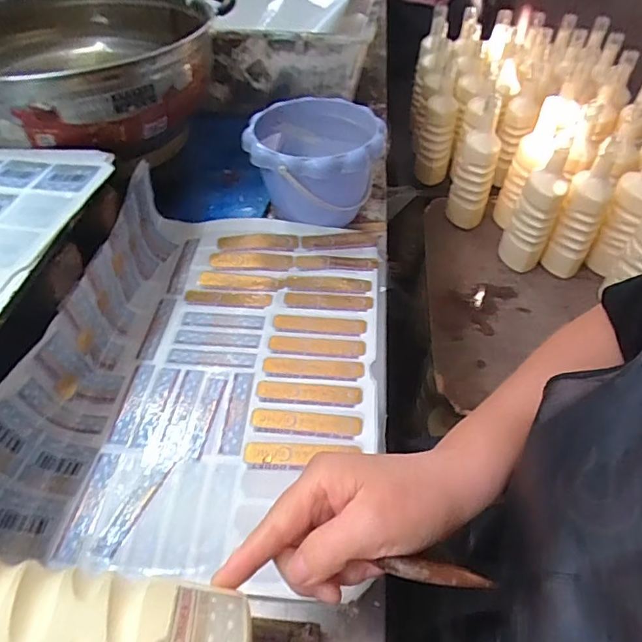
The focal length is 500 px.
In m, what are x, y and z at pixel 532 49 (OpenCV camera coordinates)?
(0.528, -0.678, 1.262)

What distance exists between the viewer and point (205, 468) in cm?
40.0

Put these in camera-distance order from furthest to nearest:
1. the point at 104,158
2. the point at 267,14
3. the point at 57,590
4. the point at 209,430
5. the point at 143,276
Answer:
1. the point at 267,14
2. the point at 143,276
3. the point at 104,158
4. the point at 209,430
5. the point at 57,590

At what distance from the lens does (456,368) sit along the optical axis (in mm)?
806

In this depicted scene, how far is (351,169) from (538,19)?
45.98 inches

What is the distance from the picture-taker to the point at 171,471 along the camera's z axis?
1.303 ft

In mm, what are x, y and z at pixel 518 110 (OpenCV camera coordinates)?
(435, -464, 1112)

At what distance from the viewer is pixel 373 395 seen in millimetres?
449

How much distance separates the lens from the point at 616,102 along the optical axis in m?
1.09

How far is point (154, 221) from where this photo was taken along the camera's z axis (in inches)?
22.41

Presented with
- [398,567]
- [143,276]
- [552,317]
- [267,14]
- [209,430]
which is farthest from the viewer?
[267,14]

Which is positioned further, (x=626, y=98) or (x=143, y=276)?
(x=626, y=98)

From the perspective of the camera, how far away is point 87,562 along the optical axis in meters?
0.35

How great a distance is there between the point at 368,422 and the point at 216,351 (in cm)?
16.3

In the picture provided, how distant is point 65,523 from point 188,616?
20.2cm

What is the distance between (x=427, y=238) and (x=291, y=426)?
0.72 meters

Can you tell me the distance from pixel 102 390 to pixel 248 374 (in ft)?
0.43

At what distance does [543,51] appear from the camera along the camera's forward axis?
1.24 meters

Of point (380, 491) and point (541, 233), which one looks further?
point (541, 233)

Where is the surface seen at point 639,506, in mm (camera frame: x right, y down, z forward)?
(128, 74, 202)

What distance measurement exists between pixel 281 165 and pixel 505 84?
921 millimetres

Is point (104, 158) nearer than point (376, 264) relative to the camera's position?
Yes

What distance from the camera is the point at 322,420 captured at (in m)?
0.43
